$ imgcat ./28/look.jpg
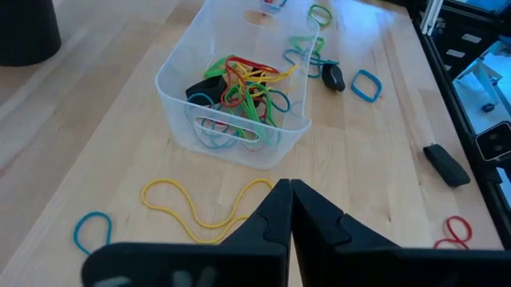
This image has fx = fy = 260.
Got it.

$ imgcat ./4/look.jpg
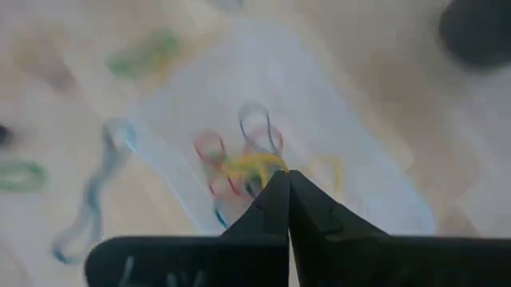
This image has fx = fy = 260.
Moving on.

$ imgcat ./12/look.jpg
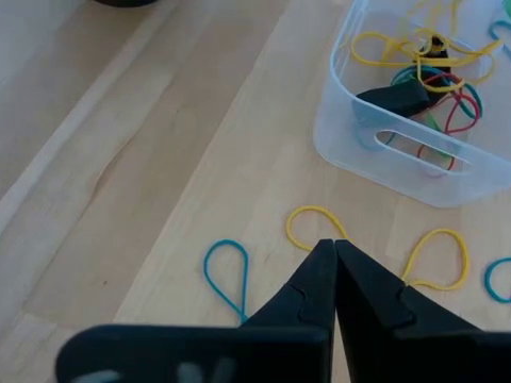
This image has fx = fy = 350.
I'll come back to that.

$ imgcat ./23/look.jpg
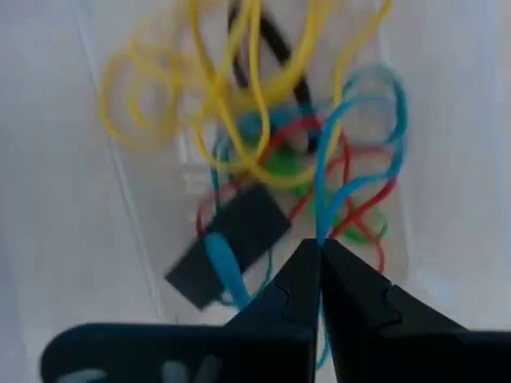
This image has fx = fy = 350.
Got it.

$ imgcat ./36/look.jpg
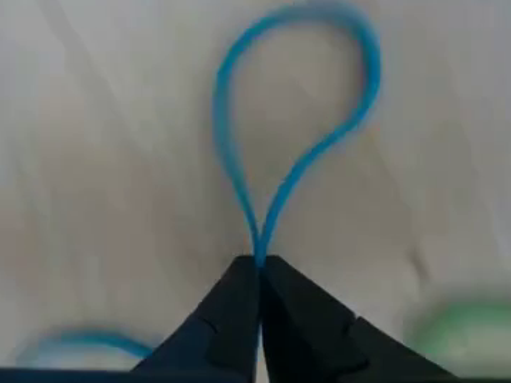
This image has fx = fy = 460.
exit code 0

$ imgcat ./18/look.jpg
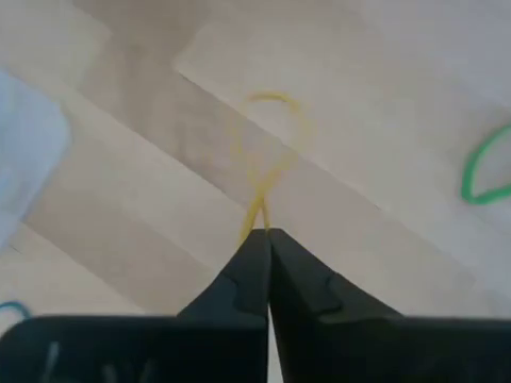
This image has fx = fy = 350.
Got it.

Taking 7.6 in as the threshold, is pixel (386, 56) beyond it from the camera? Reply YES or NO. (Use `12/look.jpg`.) YES
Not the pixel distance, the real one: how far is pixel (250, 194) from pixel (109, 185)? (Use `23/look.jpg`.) roughly 2.5 in
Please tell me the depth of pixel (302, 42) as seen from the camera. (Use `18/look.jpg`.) roughly 8.7 in
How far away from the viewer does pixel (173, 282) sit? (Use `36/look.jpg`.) roughly 4.6 in
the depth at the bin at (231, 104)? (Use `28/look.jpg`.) roughly 12.0 in
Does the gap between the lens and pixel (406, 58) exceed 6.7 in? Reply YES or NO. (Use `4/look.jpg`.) YES
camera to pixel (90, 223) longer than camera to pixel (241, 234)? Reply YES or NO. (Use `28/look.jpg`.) YES
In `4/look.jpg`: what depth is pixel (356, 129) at roughly 9.7 in
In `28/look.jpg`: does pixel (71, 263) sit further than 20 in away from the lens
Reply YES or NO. NO
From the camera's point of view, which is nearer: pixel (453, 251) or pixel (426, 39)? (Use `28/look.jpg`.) pixel (453, 251)
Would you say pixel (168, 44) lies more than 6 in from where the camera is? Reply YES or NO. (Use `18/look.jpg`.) YES
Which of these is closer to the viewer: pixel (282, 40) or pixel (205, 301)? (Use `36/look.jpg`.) pixel (205, 301)
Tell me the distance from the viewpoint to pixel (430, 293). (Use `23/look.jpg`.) roughly 6.1 in
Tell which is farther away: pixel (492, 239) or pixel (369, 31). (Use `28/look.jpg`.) pixel (369, 31)
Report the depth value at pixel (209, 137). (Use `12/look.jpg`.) roughly 9.9 in
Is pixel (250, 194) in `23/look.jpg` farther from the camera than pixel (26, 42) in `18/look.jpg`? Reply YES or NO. NO
